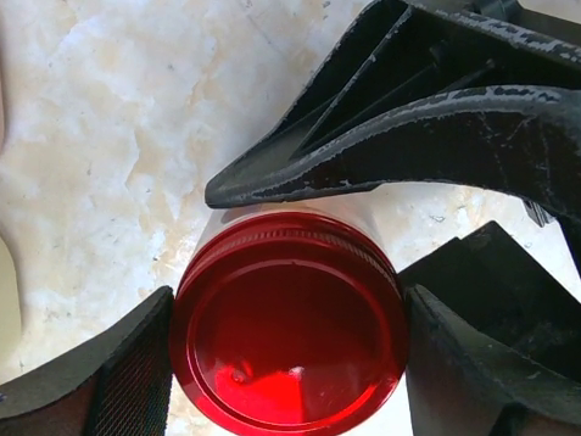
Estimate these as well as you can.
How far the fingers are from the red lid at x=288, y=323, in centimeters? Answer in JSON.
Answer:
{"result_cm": 1.9}
